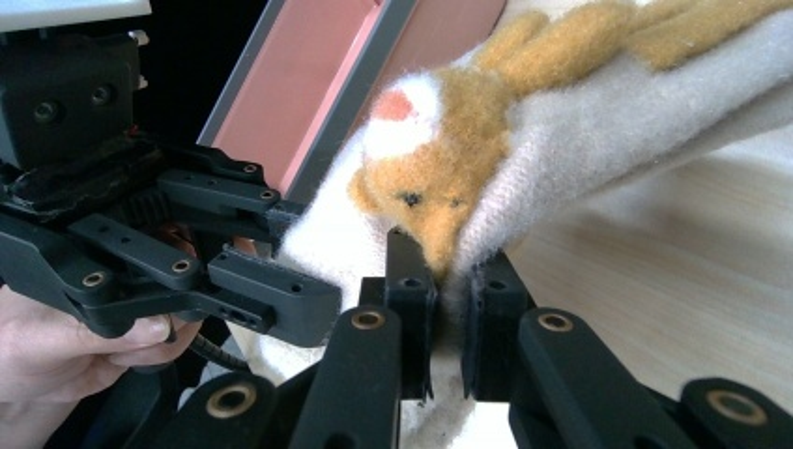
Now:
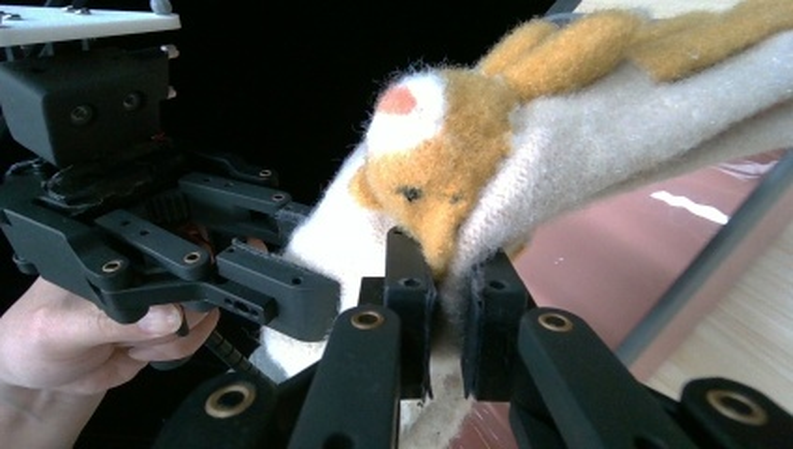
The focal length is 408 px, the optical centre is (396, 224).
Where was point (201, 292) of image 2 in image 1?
moved
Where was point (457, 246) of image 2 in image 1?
moved
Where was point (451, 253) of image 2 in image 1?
moved
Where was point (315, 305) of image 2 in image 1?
moved
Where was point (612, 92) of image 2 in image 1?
moved
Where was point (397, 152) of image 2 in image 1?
moved
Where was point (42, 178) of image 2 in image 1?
moved
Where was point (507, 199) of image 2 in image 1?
moved
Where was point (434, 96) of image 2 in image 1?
moved
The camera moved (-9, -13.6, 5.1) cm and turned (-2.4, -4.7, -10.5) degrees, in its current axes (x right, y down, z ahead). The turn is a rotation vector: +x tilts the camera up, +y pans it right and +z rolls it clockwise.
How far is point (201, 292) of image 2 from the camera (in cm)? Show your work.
In image 1: it moved, so can't triangulate
Depth by eye ≈ 12.7 cm
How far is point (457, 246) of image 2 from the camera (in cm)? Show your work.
In image 1: it moved, so can't triangulate
Depth by eye ≈ 9.6 cm
